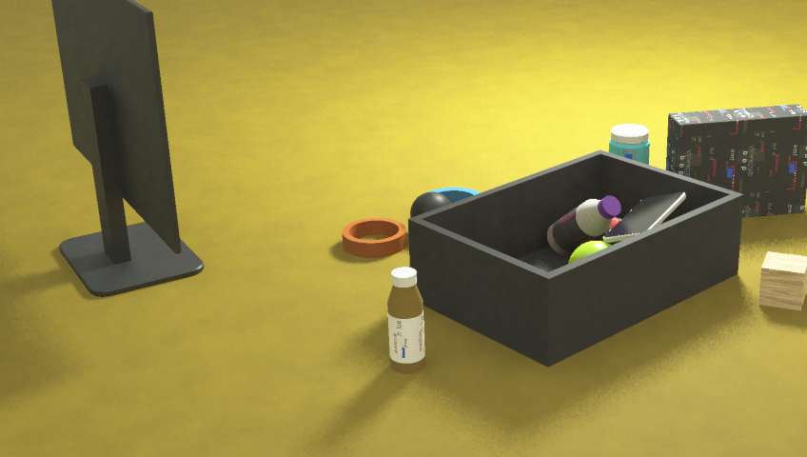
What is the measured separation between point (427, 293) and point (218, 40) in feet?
5.15

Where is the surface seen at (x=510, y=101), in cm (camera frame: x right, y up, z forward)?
(21.6, 25.7, 252.4)

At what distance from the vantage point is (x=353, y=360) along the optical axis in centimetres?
156.6

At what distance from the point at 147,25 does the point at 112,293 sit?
17.09 inches

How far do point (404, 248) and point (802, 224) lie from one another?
607 millimetres

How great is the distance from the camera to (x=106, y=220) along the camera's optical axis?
182.7cm

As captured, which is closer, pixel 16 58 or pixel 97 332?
pixel 97 332

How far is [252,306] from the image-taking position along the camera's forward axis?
1.72 m

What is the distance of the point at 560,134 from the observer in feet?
7.63

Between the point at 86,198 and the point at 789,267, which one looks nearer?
the point at 789,267

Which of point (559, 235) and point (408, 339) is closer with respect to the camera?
point (408, 339)

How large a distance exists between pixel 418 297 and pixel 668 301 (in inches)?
14.54

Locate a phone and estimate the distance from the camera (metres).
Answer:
[644,216], 1.699 metres

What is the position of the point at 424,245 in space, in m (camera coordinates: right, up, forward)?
(0.028, -0.022, 1.657)

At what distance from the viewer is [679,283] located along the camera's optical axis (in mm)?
1663

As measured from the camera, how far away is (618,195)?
1870 millimetres

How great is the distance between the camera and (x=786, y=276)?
1.63 m

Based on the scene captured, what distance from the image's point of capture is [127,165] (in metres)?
1.75
